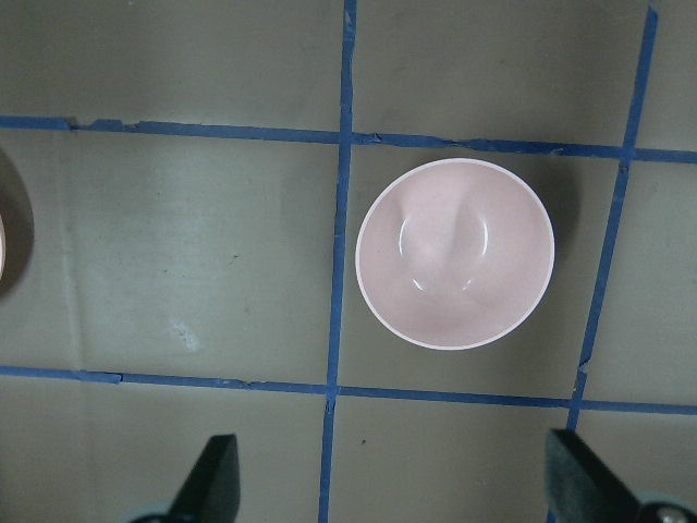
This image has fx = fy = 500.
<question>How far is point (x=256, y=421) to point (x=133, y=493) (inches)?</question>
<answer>Just about 6.5 in.</answer>
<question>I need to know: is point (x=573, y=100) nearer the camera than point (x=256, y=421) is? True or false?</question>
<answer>true</answer>
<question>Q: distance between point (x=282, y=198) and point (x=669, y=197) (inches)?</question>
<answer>I'd say 13.1 in.</answer>
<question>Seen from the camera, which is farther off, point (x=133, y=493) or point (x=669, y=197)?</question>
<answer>It's point (x=133, y=493).</answer>
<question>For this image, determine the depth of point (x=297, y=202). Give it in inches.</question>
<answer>Roughly 17.2 in from the viewpoint.</answer>
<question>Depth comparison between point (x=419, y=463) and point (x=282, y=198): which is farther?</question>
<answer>The farther one is point (x=419, y=463).</answer>
